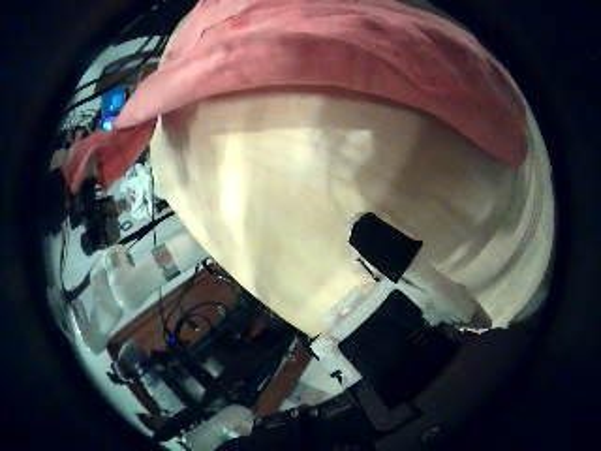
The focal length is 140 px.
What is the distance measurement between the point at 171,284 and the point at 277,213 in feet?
5.843

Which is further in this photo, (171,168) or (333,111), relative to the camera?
(171,168)

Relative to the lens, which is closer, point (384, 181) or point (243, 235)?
point (384, 181)

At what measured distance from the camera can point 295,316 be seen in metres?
0.195

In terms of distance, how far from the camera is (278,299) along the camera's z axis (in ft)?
0.645

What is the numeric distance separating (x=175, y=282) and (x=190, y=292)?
0.661 ft

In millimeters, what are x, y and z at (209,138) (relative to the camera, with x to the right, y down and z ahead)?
(-101, -98, 134)

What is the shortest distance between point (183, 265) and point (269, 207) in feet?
1.124

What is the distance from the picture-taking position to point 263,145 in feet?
0.337

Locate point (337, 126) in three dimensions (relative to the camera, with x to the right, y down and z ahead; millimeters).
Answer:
(24, -56, 72)

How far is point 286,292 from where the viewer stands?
6.89 inches

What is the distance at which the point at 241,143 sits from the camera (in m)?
0.114

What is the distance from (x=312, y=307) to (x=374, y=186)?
0.507 feet

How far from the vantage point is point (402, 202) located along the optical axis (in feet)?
0.229

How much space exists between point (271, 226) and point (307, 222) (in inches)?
1.59

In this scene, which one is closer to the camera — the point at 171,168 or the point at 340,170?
the point at 340,170

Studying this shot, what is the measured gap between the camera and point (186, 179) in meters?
0.208

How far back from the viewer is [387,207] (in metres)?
0.076

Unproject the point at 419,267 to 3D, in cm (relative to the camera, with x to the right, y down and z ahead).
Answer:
(8.7, 3.2, 7.6)

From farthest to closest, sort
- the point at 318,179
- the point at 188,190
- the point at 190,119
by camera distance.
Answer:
the point at 188,190 > the point at 190,119 > the point at 318,179

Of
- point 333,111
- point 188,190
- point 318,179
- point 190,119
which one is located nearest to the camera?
point 333,111

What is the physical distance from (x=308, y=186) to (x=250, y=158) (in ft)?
0.197

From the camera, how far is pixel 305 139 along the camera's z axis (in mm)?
85
